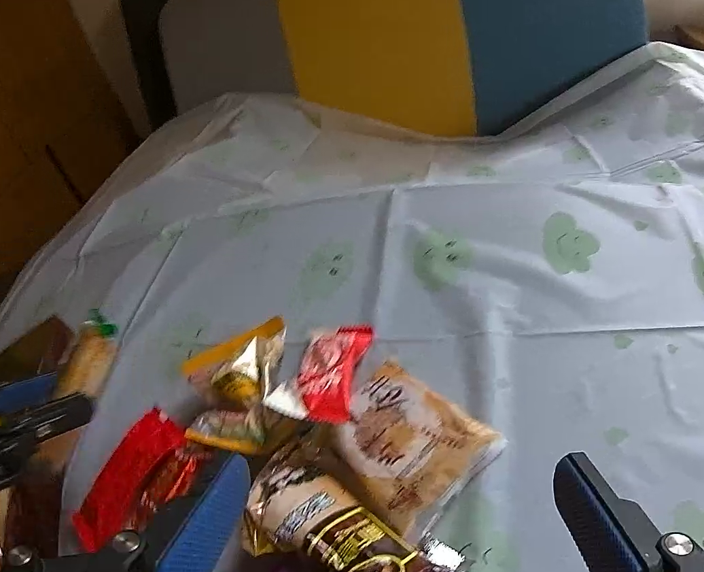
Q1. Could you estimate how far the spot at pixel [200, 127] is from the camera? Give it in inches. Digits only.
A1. 32.2

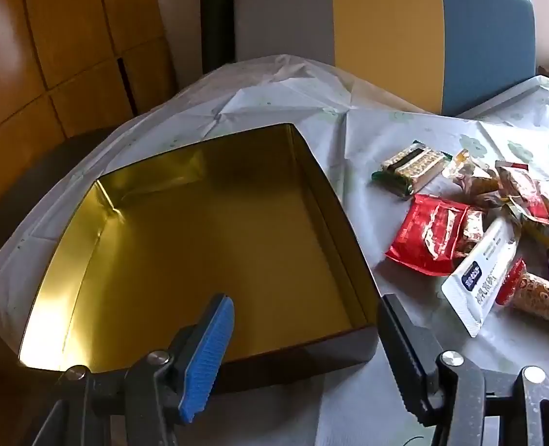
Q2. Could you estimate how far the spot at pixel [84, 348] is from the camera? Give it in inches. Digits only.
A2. 8.5

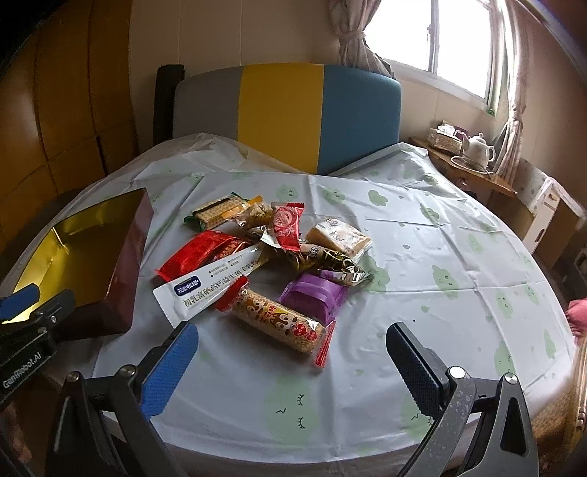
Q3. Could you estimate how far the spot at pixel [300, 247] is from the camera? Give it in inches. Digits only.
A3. 10.5

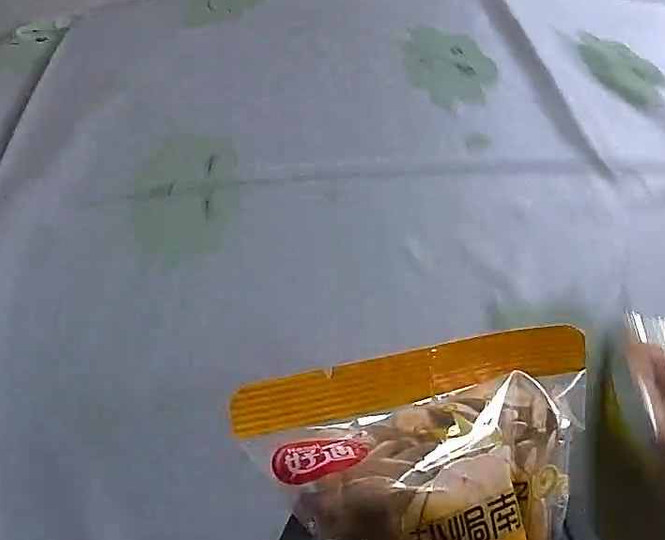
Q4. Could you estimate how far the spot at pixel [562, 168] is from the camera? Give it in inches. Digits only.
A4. 8.3

